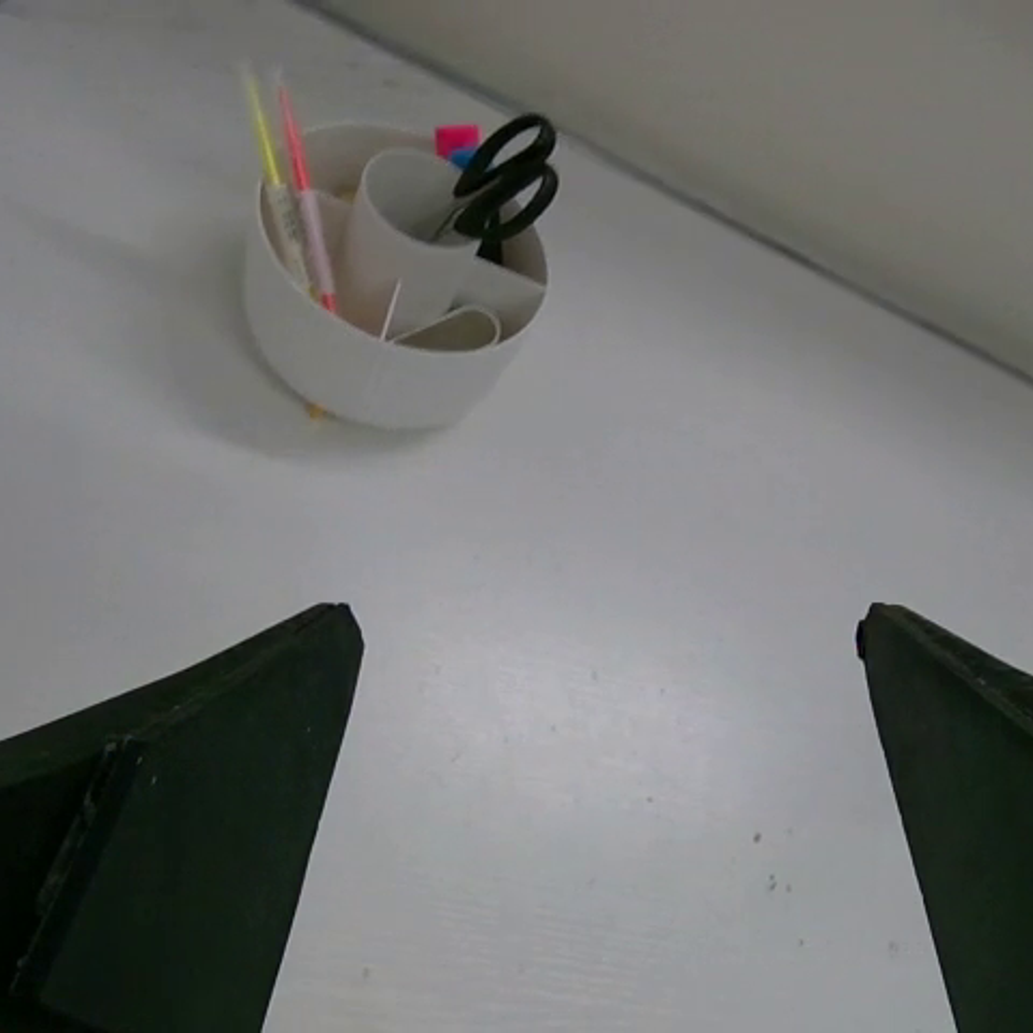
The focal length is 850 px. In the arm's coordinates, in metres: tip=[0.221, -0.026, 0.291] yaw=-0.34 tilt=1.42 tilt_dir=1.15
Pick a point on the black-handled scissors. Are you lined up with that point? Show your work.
Black-handled scissors: pixel (487, 188)
Spot straight below the gripper: (334, 846)
Error right in the picture: about 0.002 m
Error up in the picture: about 0.286 m
Picture right, in the arm's axes = (cos(yaw), sin(yaw)) = (cos(-0.34), sin(-0.34)) = (0.943, -0.333)
Picture up, in the arm's axes = (-sin(yaw), cos(yaw)) = (0.333, 0.943)
Move = error right * picture right + error up * picture up = 0.002 * (0.943, -0.333) + 0.286 * (0.333, 0.943) = (0.097, 0.269) m
New position = tip + move = (0.221, -0.026) + (0.097, 0.269) = (0.318, 0.243) m
Distance to move = sqrt(0.097^2 + 0.269^2) = 0.286 m
Lined up (within 0.02 m)? 0.286 >= 0.02, so no
